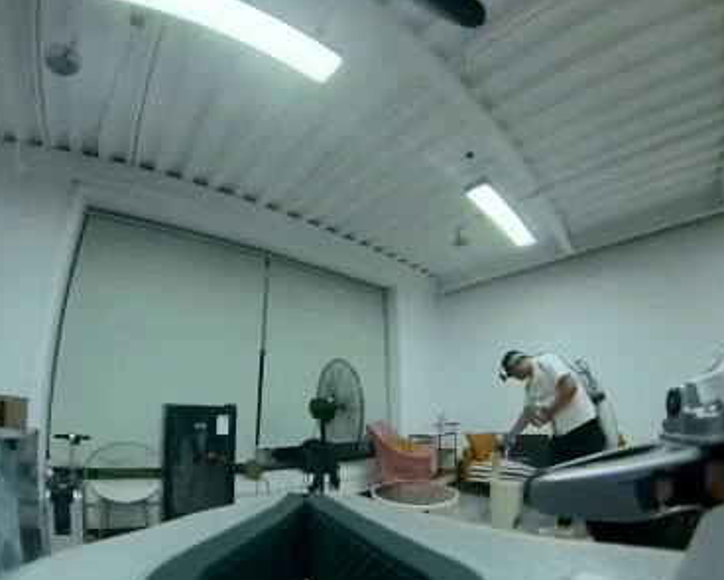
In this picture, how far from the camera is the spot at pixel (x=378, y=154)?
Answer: From where the picture was taken, the spot at pixel (x=378, y=154) is about 95.2 inches away.
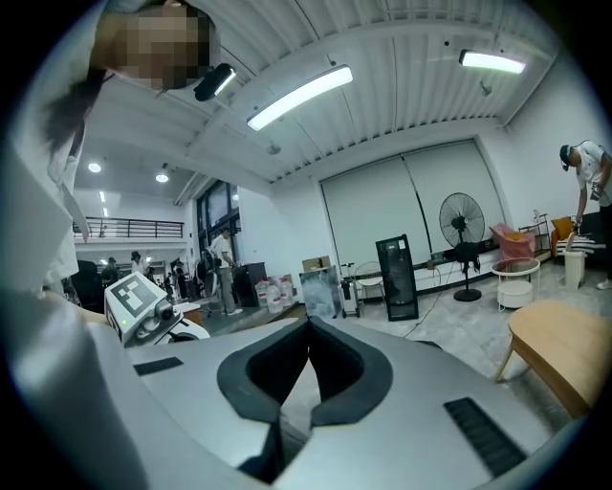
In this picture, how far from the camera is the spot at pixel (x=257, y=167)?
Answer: From where the picture was taken, the spot at pixel (x=257, y=167) is about 103.7 inches away.
